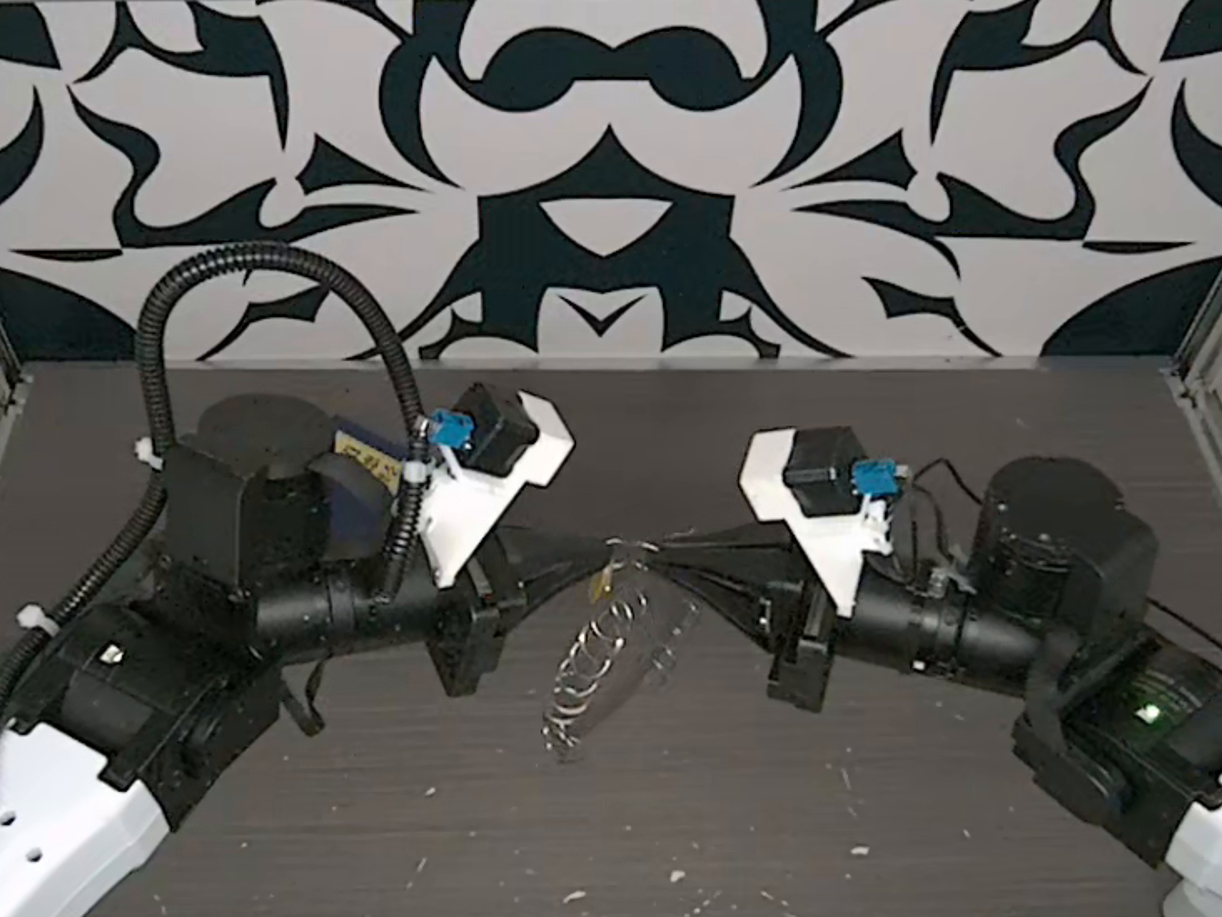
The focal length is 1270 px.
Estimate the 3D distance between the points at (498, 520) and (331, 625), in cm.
8.9
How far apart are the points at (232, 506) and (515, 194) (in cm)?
69.6
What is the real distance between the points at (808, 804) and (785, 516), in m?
0.454
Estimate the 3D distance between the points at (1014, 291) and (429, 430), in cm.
85.6
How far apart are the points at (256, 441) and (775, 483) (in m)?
0.220
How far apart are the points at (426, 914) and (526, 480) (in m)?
0.458
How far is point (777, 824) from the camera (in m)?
0.935
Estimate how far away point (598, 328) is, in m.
1.244
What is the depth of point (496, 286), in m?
1.200
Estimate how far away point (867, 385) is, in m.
1.252
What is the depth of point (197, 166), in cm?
110.6
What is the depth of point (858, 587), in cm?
59.5
